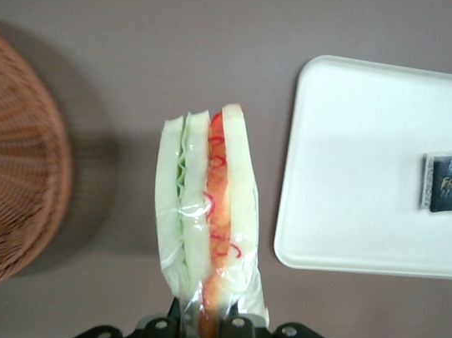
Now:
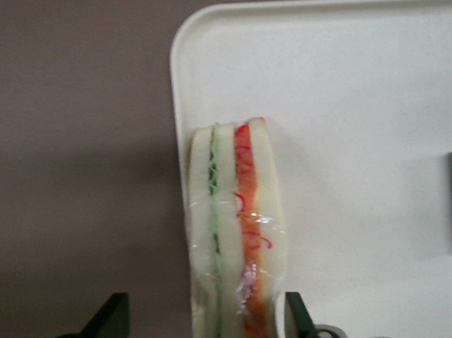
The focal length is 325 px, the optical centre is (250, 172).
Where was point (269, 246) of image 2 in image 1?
moved
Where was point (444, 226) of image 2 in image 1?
[415, 192]
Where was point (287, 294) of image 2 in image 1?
on the gripper
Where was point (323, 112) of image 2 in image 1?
[367, 121]
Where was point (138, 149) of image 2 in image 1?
[267, 124]
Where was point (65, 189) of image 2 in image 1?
hidden
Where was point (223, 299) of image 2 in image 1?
moved
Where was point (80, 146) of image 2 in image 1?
hidden
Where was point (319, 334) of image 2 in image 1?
on the gripper
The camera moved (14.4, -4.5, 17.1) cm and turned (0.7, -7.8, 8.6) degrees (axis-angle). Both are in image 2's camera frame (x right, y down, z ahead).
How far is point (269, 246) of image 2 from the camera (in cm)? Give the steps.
Match in image 1: it moved, so can't triangulate
Depth by eye ≈ 15.6 cm
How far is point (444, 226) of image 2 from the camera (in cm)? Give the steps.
Match in image 1: (415, 192)
Lens distortion: small
With the camera's turn undone = (415, 192) rotated by (-0.7, 7.8, -8.6) degrees = (477, 167)
Disparity in y = 167 − 226 = -59 px
Pixels from centre = 167 − 172 = -5 px
Depth = (focal length × move down − pixels from centre × move ahead) / disparity = (325 × (-4.5) − (-5) × 17.1) / (-59) = (-1462.5 − (-85.5)) / (-59) = -1377 / (-59) = 23.3 cm
